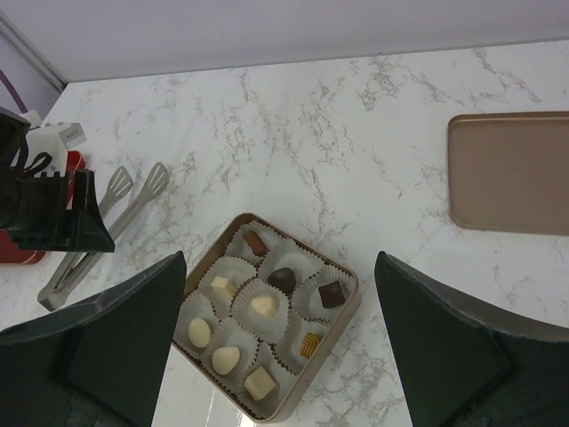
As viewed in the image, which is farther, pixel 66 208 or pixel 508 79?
pixel 508 79

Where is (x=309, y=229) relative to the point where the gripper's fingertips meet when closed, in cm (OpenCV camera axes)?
(3.9, 0.0, 33.8)

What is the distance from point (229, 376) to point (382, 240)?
25.0cm

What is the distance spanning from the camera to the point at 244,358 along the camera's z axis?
0.404m

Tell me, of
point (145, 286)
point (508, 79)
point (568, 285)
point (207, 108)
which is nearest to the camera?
point (145, 286)

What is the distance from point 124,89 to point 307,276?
0.627 meters

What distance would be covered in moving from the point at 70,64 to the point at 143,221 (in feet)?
1.757

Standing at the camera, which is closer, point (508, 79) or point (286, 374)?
point (286, 374)

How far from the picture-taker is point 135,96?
75.2cm

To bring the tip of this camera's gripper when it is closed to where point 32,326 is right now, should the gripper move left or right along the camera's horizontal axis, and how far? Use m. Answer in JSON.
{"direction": "left", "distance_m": 0.054}

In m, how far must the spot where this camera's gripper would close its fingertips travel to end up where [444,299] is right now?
0.072

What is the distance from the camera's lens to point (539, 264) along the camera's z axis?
39.2 centimetres

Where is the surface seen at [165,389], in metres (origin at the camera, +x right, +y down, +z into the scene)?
(-0.145, 0.216, 0.426)

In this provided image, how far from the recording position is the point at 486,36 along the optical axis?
0.585 metres

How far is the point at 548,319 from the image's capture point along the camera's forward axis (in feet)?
1.193

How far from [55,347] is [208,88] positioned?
0.704 m

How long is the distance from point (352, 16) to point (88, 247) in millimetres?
558

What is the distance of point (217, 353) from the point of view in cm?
41.0

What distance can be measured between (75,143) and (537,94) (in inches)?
25.25

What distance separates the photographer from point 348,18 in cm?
60.5

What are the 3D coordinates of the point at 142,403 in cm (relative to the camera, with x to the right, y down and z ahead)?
(-4.3, 5.8, 10.5)

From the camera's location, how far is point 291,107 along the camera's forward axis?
617 millimetres

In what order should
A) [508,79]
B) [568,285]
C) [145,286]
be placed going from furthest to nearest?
[508,79] → [568,285] → [145,286]

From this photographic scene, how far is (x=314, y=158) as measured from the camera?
54.6 cm

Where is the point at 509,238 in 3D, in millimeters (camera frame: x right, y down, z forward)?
(273, 29, 414)

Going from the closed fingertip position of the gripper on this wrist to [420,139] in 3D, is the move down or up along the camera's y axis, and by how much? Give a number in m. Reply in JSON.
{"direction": "up", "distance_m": 0.133}

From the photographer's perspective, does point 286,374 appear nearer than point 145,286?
No
